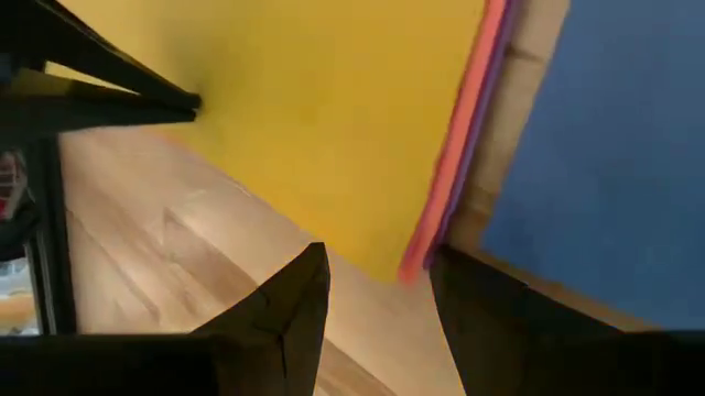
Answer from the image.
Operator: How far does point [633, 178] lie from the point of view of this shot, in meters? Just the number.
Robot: 0.084
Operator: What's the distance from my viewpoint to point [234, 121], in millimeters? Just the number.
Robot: 168
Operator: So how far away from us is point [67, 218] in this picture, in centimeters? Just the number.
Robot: 36.3
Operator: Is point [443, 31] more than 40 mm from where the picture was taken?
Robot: yes
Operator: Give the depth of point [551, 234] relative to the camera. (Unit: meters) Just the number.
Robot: 0.096
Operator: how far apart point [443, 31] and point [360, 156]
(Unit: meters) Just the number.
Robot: 0.048
